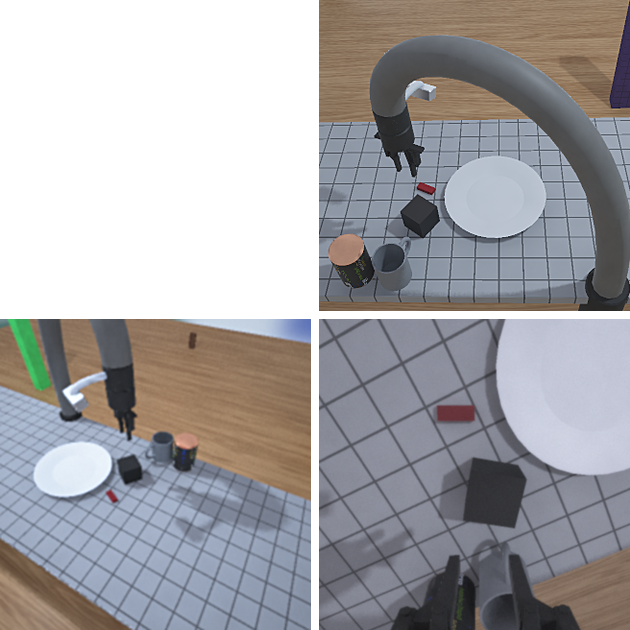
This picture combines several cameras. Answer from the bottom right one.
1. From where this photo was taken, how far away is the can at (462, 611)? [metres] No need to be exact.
0.30 m
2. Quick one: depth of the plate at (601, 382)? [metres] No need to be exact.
0.28 m
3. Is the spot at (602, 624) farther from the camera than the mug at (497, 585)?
yep
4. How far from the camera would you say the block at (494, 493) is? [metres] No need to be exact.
0.26 m
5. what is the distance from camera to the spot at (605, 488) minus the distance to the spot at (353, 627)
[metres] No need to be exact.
-0.08 m
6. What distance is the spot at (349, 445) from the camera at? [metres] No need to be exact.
0.31 m
